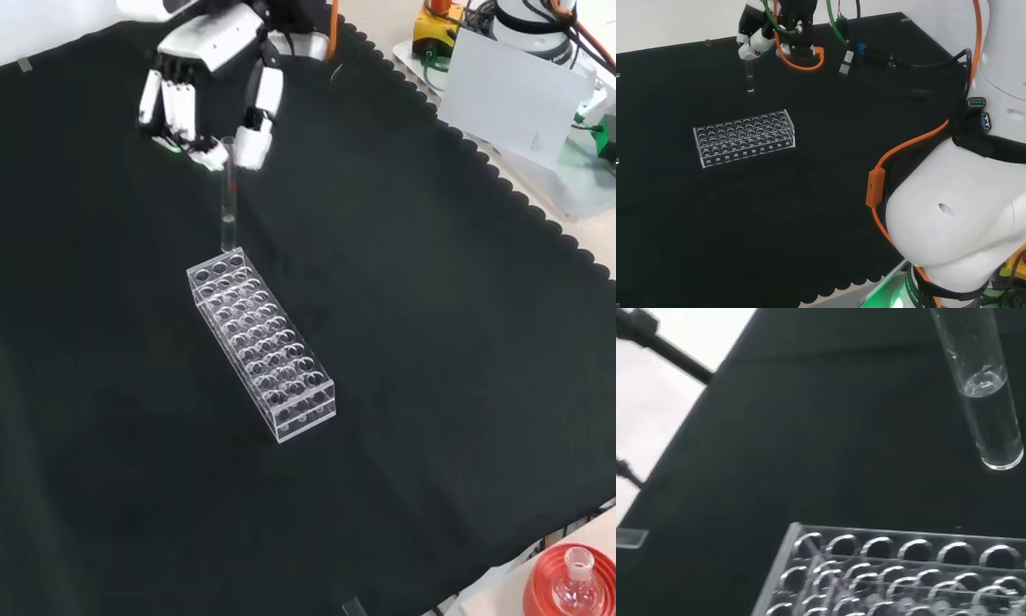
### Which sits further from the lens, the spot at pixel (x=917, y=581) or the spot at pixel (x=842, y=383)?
The spot at pixel (x=842, y=383)

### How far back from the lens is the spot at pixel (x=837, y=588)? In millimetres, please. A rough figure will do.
~421 mm

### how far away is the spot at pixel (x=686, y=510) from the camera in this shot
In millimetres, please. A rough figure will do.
~543 mm

